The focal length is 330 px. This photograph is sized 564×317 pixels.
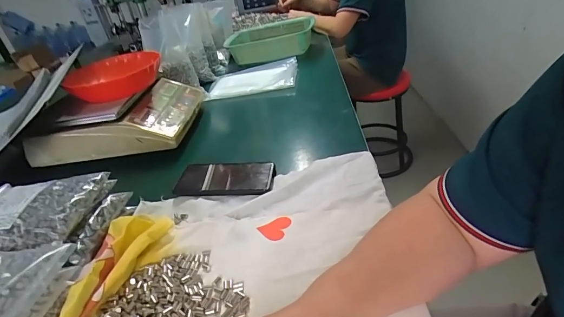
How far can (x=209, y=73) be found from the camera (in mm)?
1032

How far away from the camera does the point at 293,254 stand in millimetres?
406

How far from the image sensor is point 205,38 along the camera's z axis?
1.108m

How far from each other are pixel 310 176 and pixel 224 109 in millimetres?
449

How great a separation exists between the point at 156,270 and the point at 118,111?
349 mm

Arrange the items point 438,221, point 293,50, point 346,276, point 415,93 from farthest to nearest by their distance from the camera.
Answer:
point 415,93
point 293,50
point 438,221
point 346,276

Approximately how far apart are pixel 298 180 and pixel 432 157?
57.26 inches

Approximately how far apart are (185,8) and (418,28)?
992 mm

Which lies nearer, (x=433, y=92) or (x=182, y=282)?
(x=182, y=282)

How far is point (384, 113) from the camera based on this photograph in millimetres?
1848

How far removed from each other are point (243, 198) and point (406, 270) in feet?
0.931

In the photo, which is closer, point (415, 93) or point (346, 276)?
point (346, 276)

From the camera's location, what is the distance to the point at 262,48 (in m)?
1.062

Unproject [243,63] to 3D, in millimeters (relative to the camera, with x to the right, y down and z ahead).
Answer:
(-133, -328, 1132)

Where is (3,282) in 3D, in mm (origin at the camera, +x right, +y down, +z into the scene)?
(-265, 118, 313)

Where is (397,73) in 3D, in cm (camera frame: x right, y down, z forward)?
(50.7, -37.3, 145.1)

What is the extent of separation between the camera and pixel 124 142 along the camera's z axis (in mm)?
652

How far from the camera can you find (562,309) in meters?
0.250

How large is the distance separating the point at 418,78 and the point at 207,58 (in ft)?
3.312

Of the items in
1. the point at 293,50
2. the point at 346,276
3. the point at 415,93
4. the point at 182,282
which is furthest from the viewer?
the point at 415,93

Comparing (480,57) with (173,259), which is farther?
(480,57)

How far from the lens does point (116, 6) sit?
139.4cm

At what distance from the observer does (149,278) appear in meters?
0.403
